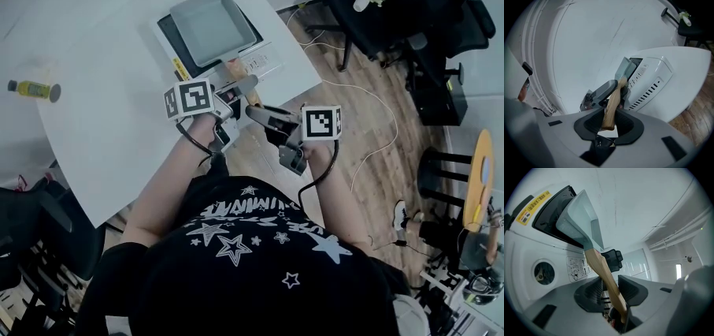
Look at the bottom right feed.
**Question:** Camera distance of the point at x=647, y=238? Answer in meters.
**Answer:** 1.78

**Question:** For the log: distance between the point at x=647, y=238 and the point at x=623, y=243? Answer in meters.
**Answer:** 1.22

**Question:** Please report the distance between the lens and the point at x=651, y=262. Answer in meters.
**Answer:** 2.01

**Question:** Would you say the point at x=646, y=211 lies more than 0.2 metres from where the camera is?
**Answer:** Yes.

